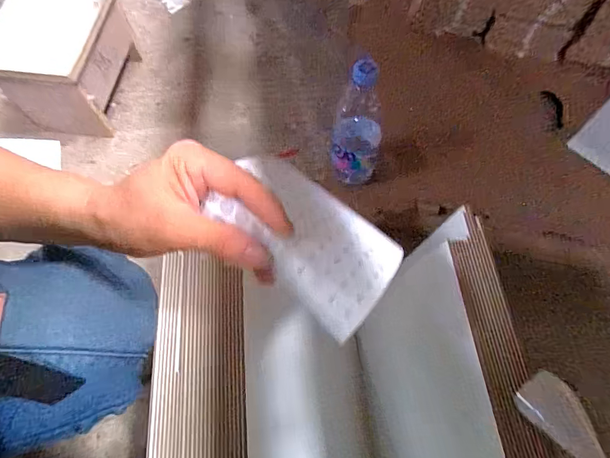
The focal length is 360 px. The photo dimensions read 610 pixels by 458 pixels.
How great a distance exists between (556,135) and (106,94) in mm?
869

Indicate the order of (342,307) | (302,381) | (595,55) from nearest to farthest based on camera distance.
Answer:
(342,307) < (302,381) < (595,55)

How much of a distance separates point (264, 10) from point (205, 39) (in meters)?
0.17

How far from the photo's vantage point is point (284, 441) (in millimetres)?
335

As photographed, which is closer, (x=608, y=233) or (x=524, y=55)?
(x=608, y=233)

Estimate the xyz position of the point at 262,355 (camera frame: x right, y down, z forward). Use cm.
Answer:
(-4.4, 13.1, 37.3)

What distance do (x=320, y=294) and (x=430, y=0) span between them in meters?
0.72

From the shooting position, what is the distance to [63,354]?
0.819ft

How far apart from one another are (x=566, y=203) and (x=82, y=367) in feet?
2.25

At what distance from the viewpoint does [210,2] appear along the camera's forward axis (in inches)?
37.68

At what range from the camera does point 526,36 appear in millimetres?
684

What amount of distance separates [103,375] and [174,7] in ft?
3.21

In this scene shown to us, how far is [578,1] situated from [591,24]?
0.05 m

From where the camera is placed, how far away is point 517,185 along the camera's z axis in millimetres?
609

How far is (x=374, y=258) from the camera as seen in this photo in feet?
0.77

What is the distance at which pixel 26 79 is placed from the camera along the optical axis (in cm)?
61.3

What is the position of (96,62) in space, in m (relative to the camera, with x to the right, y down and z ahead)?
(-0.410, -0.327, 0.711)

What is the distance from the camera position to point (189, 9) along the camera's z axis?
3.109 ft

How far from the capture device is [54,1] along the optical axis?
0.64 m

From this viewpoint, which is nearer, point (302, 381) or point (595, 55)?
point (302, 381)

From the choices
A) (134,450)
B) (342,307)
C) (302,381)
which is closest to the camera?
(342,307)

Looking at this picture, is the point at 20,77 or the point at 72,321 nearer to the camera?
the point at 72,321

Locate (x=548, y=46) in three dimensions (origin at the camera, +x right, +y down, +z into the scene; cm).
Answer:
(44.8, -33.5, 68.8)
